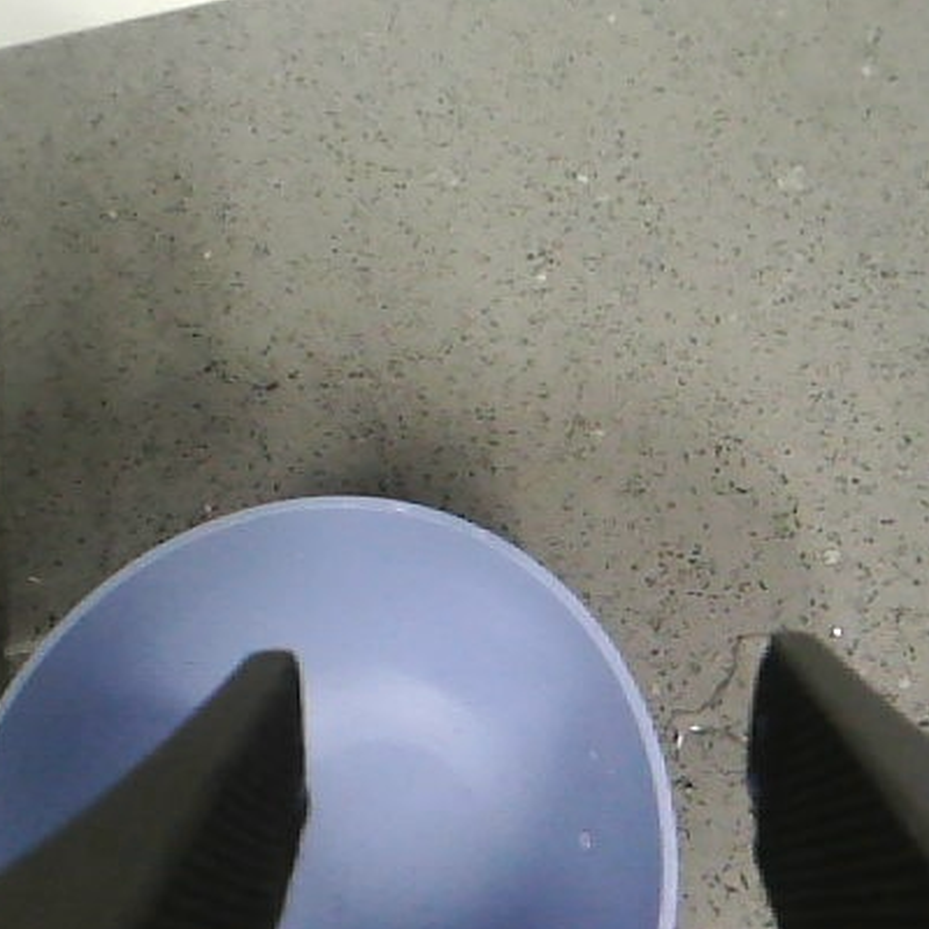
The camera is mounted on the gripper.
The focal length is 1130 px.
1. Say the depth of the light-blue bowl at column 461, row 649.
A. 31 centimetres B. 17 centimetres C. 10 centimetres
A
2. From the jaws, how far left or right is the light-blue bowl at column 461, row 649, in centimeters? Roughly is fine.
2 centimetres left
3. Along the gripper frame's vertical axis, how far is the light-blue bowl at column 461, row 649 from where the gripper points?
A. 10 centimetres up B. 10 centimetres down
B
